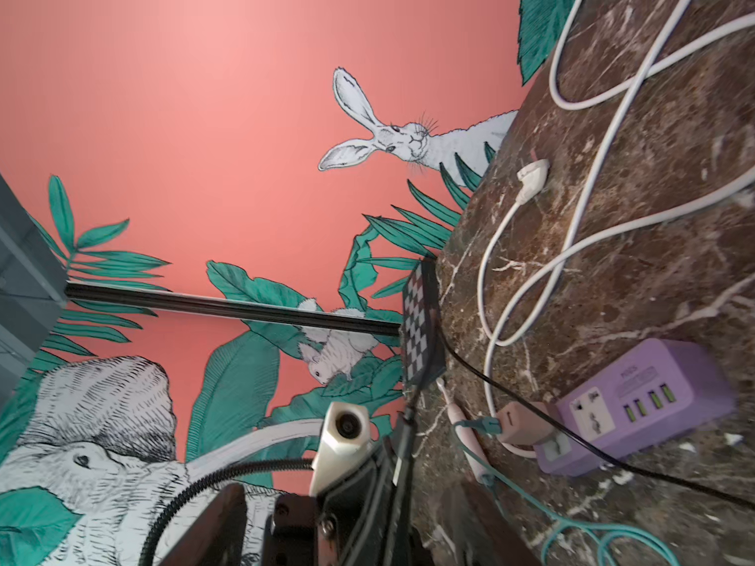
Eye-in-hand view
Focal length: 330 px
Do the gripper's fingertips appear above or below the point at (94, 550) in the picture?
above

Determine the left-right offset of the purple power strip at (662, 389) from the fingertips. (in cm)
21.5 to the right

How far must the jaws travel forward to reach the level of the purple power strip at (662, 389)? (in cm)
11.9

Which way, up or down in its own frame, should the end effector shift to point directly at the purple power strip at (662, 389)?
down

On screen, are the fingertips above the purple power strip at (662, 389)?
no

